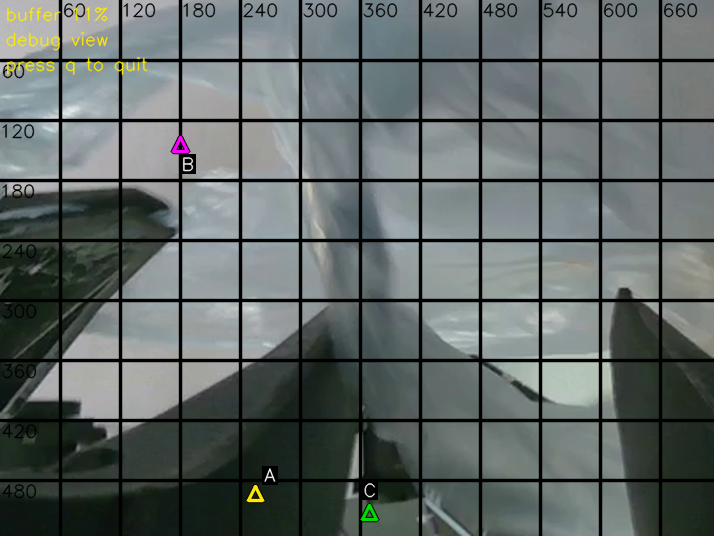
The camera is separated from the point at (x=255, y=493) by nine centimetres.
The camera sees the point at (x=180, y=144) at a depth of eighty-two centimetres.
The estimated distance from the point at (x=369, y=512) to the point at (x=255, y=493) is eighty centimetres.
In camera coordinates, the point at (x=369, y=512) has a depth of eighty-four centimetres.
